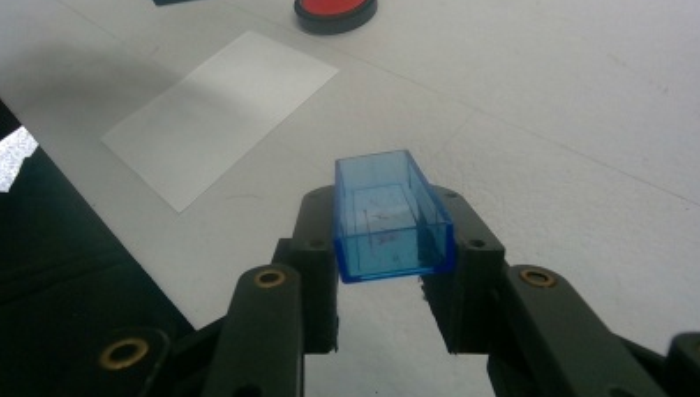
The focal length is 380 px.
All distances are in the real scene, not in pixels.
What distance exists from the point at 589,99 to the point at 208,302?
24.6 cm

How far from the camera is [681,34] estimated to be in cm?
24.7

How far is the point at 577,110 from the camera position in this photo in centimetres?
22.7

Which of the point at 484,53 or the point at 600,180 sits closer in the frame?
the point at 600,180

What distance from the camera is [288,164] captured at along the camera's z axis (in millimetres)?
237

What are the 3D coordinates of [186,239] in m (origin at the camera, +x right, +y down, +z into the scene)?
(-0.094, 0.023, 0.219)

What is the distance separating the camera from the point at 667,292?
167mm

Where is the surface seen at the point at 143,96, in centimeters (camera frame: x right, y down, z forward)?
(-16.2, -8.0, 29.6)

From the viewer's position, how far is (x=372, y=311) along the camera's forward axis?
7.13 inches

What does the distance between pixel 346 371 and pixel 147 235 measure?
0.462 ft

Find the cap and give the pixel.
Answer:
(390, 217)

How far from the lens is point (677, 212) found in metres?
0.184

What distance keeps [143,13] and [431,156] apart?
32.5cm

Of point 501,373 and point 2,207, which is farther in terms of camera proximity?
point 2,207

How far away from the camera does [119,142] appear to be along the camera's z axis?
27.1cm

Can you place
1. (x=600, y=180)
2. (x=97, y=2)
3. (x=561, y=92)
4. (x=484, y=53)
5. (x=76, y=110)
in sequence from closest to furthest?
(x=600, y=180) → (x=561, y=92) → (x=484, y=53) → (x=76, y=110) → (x=97, y=2)

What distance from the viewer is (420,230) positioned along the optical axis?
8.1 centimetres

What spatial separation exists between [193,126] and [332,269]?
0.748ft
